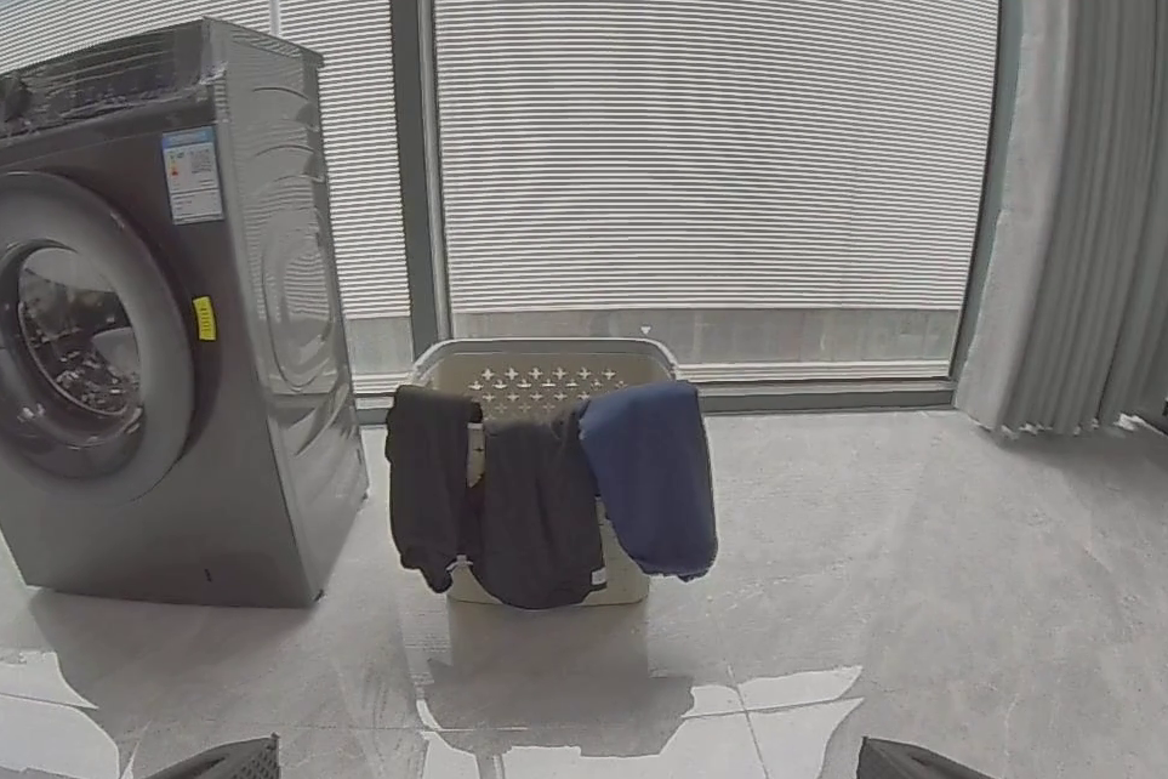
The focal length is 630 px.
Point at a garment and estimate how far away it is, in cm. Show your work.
Pixel: (643, 439)
Edges: (635, 386), (666, 574)
Size in pixels = √((666 − 635)² + (574 − 386)²) = 191 px
Real size ≈ 24.4 cm
Distance = focal length × real size / size in pixels = 630 × 24.4 / 191 = 80.5 cm
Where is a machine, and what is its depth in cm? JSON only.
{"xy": [118, 212], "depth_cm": 62.4}
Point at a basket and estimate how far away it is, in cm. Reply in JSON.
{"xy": [514, 374], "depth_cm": 103.2}
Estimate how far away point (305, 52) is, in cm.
86.0
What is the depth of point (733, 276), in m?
1.528
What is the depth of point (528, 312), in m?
1.545
